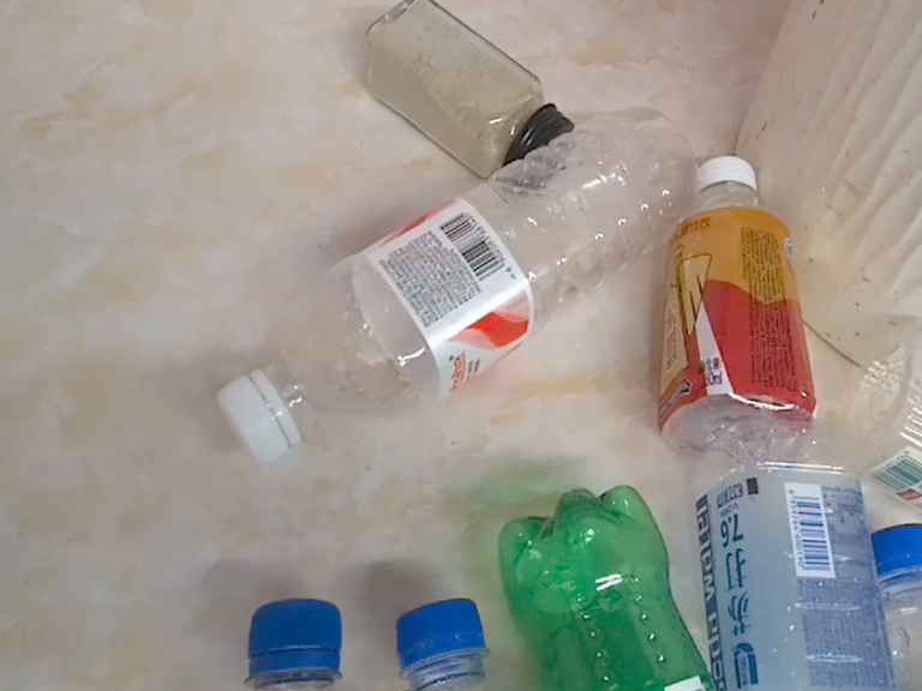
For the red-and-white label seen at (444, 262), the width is 5 centimeters.
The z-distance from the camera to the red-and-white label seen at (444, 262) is 31 centimeters.
